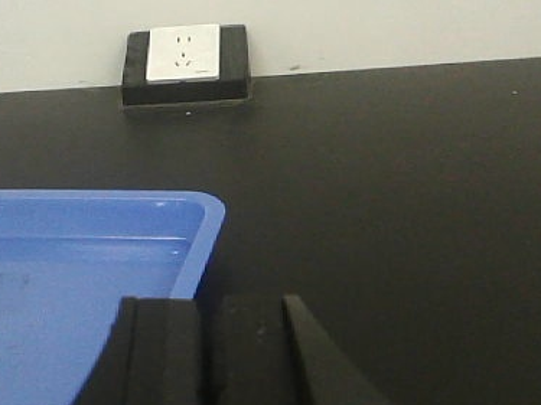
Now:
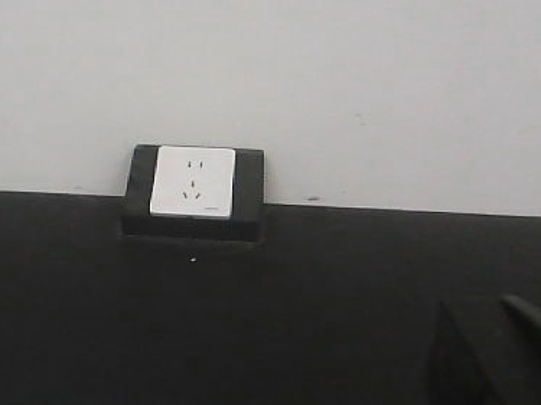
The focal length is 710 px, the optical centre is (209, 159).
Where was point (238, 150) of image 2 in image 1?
[222, 26]
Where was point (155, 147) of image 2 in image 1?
[146, 32]
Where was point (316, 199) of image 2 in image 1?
[297, 68]
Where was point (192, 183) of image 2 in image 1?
[183, 54]
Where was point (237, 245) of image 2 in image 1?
[227, 102]
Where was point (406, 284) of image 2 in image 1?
[379, 108]
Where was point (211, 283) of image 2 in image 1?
[204, 124]
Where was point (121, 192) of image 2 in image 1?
[120, 78]
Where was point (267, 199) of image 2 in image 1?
[253, 70]
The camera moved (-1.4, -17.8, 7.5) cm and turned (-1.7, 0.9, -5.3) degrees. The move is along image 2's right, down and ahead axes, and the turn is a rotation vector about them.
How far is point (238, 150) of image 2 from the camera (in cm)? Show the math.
Same point in image 1: (222, 26)
Lens distortion: small
Corrected for the turn = (222, 26) rotated by (1.7, -0.9, 5.3) degrees = (224, 5)
Parallax in y = 5 - 150 = -145 px
Pixels from centre = 5 - 159 = -154 px
Depth = (focal length · move down - pixels from centre · move ahead) / parallax = (710 · (-17.8) - (-154) · 7.5) / (-145) = (-12638 - (-1155)) / (-145) = -11483 / (-145) = 79.2 cm
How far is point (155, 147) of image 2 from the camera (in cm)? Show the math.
Same point in image 1: (146, 32)
Lens distortion: small
Corrected for the turn = (146, 32) rotated by (1.7, -0.9, 5.3) degrees = (147, 4)
Parallax in y = 4 - 147 = -143 px
Pixels from centre = 4 - 159 = -155 px
Depth = (focal length · move down - pixels from centre · move ahead) / parallax = (710 · (-17.8) - (-155) · 7.5) / (-143) = (-12638 - (-1162.5)) / (-143) = -11475.5 / (-143) = 80.2 cm
